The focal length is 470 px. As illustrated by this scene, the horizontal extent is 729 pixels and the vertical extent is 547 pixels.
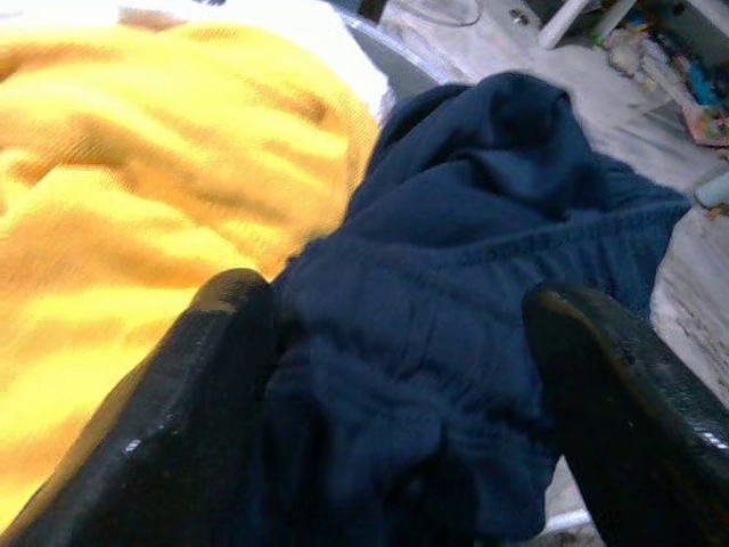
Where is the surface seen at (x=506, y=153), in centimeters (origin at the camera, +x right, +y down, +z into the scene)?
(6.0, -5.2, 19.2)

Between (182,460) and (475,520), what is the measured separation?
0.094 m

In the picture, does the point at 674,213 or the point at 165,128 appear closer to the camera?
the point at 165,128

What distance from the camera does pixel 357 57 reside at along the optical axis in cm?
24.7

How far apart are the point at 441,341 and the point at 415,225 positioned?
4.7 centimetres

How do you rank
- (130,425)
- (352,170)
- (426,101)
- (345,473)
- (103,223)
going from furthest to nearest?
(426,101)
(352,170)
(103,223)
(345,473)
(130,425)

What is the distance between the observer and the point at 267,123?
15.4 centimetres

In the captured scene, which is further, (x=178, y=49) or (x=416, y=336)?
(x=178, y=49)

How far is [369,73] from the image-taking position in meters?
0.250

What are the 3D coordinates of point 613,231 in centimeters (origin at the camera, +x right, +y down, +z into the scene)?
(9.3, -1.7, 16.9)

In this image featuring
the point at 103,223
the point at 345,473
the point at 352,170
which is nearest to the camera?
the point at 345,473

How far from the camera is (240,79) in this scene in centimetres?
15.5

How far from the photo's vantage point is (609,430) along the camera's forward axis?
2.86 inches

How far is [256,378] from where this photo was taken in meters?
0.088

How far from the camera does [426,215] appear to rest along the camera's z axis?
0.160 meters

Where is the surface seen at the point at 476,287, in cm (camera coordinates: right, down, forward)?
(3.4, 0.3, 14.1)

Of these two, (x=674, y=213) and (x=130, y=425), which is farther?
(x=674, y=213)

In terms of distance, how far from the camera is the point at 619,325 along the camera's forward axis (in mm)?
75

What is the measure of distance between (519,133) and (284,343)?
14.6 cm

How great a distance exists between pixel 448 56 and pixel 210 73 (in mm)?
1392

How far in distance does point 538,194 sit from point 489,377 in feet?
0.282

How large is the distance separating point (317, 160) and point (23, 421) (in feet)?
0.365

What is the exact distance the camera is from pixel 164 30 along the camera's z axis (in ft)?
0.539
